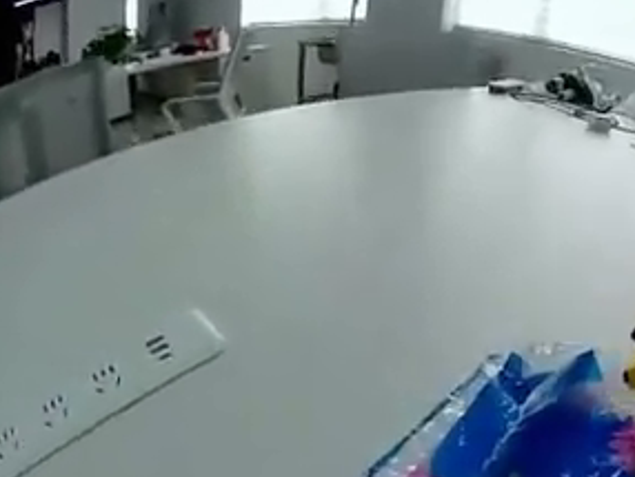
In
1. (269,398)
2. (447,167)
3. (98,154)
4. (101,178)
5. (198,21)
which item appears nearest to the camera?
(269,398)

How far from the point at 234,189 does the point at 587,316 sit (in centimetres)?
40.0

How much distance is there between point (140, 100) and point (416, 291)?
5.75 m

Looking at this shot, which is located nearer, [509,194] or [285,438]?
[285,438]

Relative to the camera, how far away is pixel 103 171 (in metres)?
0.69

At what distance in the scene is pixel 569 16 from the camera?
186.9cm

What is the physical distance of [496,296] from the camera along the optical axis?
0.32 meters

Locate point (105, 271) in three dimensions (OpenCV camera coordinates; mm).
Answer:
(-197, 19, 399)

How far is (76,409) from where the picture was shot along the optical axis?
25.2 cm

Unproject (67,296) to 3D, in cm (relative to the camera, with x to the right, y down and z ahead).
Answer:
(-22.4, 3.6, 37.0)

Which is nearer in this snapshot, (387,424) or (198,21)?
(387,424)

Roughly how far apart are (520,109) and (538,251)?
29.60 inches

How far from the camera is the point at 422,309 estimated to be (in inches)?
12.39

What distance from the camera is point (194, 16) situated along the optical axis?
475.7 centimetres

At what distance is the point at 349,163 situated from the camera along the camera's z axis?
0.60 metres

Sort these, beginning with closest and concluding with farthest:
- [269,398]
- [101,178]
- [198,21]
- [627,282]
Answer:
[269,398], [627,282], [101,178], [198,21]

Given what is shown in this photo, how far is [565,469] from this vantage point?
6.90 inches

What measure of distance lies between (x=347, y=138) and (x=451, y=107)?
371mm

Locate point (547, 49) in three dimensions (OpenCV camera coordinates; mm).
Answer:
(1022, -977, 1972)

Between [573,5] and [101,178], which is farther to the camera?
[573,5]

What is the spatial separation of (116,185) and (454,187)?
0.45 metres

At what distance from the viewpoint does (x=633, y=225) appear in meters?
0.44

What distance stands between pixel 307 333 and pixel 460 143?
50.8 cm
